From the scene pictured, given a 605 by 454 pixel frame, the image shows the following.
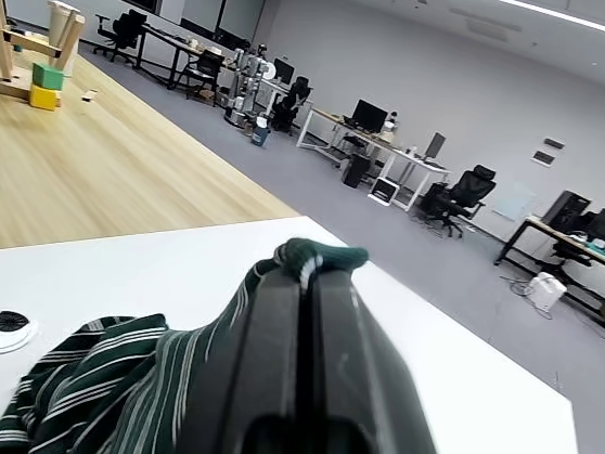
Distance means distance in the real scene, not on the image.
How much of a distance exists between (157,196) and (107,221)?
143 mm

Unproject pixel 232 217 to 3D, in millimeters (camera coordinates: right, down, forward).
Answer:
(-148, -20, 692)

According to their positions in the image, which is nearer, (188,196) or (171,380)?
(171,380)

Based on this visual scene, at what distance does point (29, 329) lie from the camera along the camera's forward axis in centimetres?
30.2

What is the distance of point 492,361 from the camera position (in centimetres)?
63.5

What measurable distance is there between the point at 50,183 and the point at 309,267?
0.597 meters

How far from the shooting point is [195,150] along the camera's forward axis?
0.952m

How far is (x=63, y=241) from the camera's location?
0.422 metres

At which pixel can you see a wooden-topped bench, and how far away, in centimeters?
(104,161), 65.5 centimeters

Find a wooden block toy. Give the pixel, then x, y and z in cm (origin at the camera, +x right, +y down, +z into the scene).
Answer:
(33, 47), at (-66.9, -44.7, 81.1)

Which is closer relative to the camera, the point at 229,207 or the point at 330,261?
the point at 330,261

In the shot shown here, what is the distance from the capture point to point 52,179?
53.1cm

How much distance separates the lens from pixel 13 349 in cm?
28.0

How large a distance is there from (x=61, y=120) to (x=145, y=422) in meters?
0.824

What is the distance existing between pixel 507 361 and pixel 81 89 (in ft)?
4.245

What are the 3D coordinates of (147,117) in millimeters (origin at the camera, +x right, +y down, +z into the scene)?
(-477, -337, 1015)

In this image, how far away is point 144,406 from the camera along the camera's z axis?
144 mm

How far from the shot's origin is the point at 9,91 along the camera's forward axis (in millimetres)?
733

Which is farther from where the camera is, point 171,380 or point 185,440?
point 171,380
